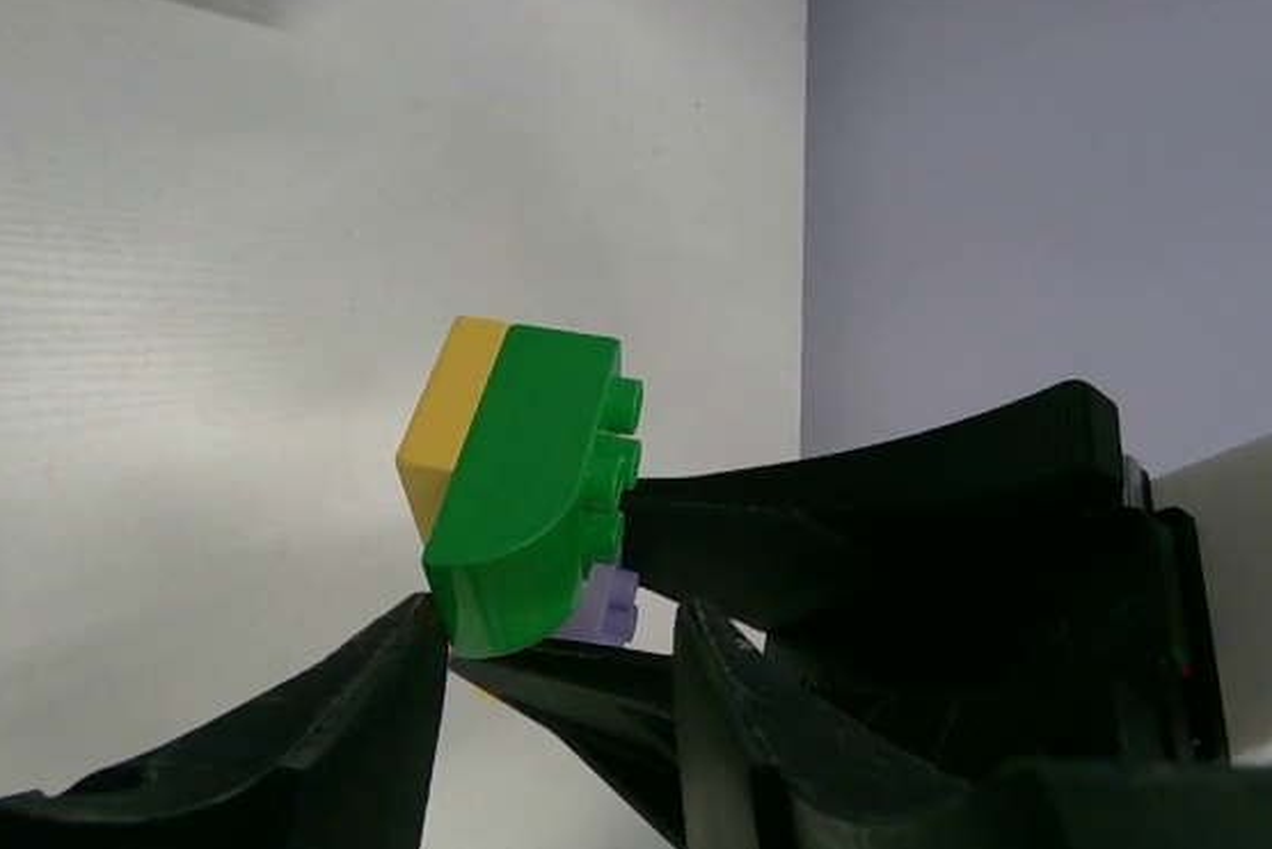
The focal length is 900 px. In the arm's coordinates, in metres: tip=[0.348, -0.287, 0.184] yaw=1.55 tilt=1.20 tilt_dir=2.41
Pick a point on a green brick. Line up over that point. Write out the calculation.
Green brick: pixel (547, 458)
Going straight down, the gripper lands at: (39, 544)
Gap right in the image ≈ -0.012 m, ignoring height (the point only appears right of the landing spot because of the viewpoint)
Gap up in the image ≈ 0.027 m
Image right, in the arm's axes = (cos(yaw), sin(yaw)) = (cos(1.55), sin(1.55)) = (0.021, 1.000)
Image up, in the arm's axes = (-sin(yaw), cos(yaw)) = (-1.000, 0.021)
Move = gap right × image right + gap up × image up = -0.012 × (0.021, 1.000) + 0.027 × (-1.000, 0.021) = (-0.027, -0.011) m
Goal = tip + move = (0.348, -0.287) + (-0.027, -0.011) = (0.321, -0.298) m
Distance to move = √((-0.027)² + (-0.011)²) = 0.029 m
Lined up already (within 0.02 m)? 0.029 ≥ 0.02, so no
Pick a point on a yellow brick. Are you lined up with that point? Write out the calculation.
Yellow brick: pixel (442, 419)
Going straight down, the gripper lands at: (39, 544)
Gap right in the image ≈ -0.016 m, ignoring height (the point only appears right of the landing spot because of the viewpoint)
Gap up in the image ≈ 0.033 m
Image right, in the arm's axes = (cos(yaw), sin(yaw)) = (cos(1.55), sin(1.55)) = (0.021, 1.000)
Image up, in the arm's axes = (-sin(yaw), cos(yaw)) = (-1.000, 0.021)
Move = gap right × image right + gap up × image up = -0.016 × (0.021, 1.000) + 0.033 × (-1.000, 0.021) = (-0.033, -0.015) m
Goal = tip + move = (0.348, -0.287) + (-0.033, -0.015) = (0.315, -0.302) m
Distance to move = √((-0.033)² + (-0.015)²) = 0.036 m
Lined up (within 0.02 m)? 0.036 ≥ 0.02, so no
